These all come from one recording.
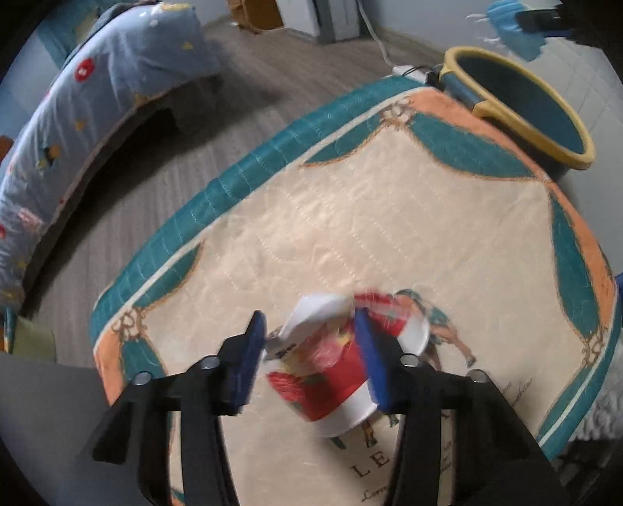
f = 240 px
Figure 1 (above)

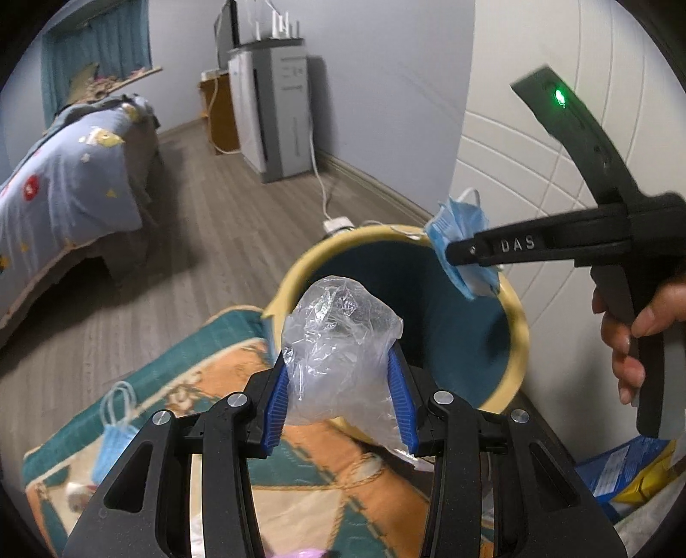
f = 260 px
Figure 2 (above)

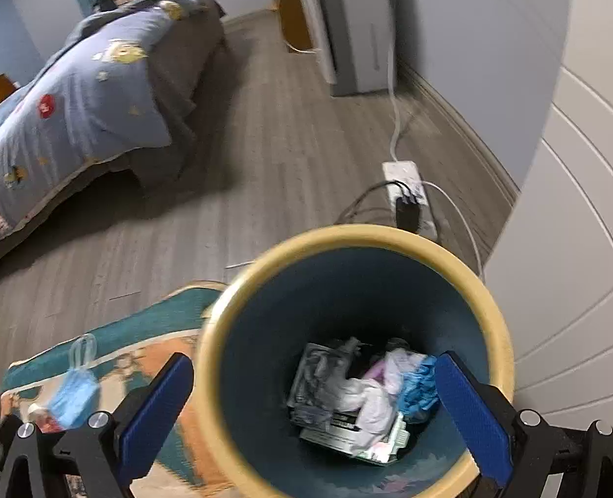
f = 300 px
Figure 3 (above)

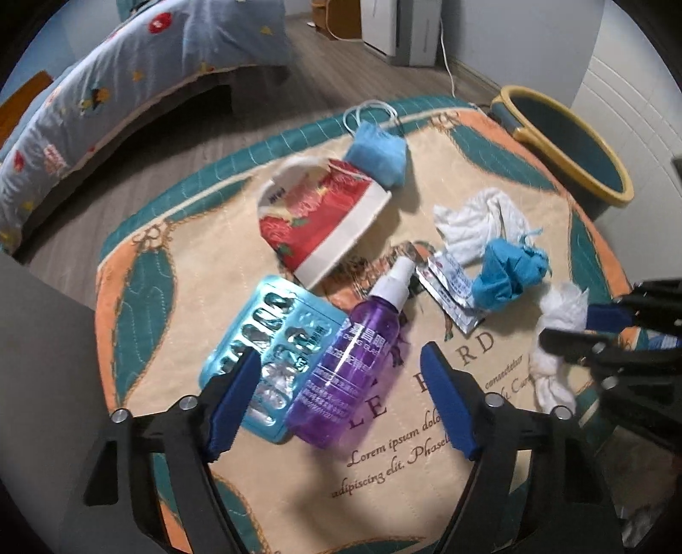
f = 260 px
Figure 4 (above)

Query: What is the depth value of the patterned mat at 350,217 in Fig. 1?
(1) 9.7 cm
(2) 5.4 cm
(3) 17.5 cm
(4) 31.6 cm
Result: 3
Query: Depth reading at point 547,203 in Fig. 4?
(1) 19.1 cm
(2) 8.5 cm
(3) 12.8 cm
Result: 1
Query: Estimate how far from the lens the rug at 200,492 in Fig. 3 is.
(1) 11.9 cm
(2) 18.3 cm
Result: 2
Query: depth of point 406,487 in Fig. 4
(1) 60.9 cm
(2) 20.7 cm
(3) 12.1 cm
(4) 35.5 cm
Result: 3
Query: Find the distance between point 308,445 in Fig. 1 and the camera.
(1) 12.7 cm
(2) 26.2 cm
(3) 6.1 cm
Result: 1
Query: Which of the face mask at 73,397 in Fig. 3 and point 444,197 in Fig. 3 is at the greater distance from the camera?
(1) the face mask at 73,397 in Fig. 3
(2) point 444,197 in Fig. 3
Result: 2
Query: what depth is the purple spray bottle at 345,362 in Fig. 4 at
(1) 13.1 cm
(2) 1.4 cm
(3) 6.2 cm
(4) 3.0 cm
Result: 1
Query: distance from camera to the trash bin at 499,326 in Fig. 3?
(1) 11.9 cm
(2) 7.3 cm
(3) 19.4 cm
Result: 3
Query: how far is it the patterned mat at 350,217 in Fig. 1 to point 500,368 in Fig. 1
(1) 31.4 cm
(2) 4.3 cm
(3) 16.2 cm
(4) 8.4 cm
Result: 3
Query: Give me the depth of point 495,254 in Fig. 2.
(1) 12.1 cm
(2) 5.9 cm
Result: 1
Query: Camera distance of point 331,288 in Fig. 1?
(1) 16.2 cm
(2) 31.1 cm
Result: 1
